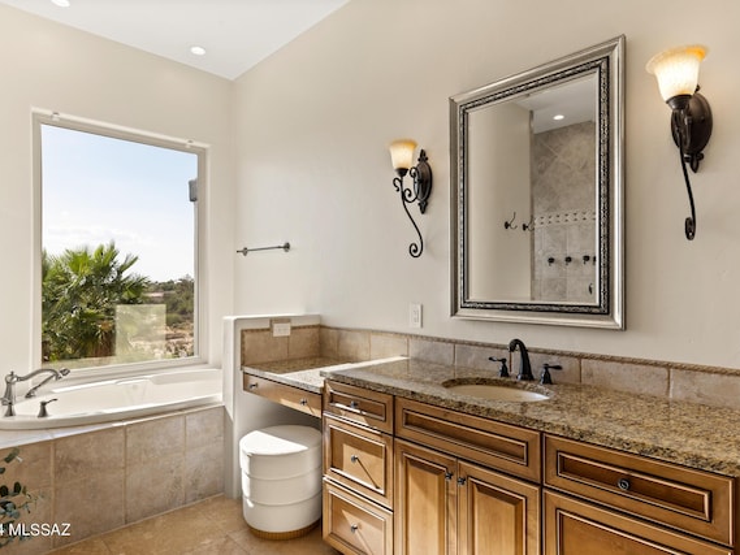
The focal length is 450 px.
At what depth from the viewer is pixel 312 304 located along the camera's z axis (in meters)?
3.02

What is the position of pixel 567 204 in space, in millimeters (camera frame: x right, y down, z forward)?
(785, -289, 1795)

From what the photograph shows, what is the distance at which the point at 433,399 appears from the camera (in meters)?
1.57

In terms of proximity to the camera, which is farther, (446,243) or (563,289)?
(446,243)

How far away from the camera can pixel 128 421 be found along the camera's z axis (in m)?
2.46

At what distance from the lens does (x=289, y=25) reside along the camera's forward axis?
3.04 meters

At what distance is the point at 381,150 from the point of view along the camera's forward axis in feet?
8.39

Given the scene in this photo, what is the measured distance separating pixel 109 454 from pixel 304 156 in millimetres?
2096

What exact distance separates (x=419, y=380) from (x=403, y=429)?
0.23 metres

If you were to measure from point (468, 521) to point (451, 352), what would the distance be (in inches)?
32.5

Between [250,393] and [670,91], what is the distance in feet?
7.83

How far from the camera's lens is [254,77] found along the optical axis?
3596 millimetres

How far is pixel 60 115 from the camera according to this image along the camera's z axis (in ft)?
10.1

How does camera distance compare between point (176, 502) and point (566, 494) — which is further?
point (176, 502)

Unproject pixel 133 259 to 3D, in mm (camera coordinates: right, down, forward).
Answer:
(-1783, -137, 3420)

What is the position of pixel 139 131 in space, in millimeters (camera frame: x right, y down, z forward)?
(-1731, -1095, 3414)

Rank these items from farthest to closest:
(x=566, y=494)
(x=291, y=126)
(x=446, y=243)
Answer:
(x=291, y=126) → (x=446, y=243) → (x=566, y=494)

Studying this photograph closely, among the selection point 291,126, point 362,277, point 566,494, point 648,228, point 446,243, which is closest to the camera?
point 566,494

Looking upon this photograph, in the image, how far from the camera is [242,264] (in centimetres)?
375

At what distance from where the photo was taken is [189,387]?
11.3 feet

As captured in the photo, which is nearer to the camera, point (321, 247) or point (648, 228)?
point (648, 228)

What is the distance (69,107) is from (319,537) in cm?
315

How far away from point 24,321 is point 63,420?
937 millimetres
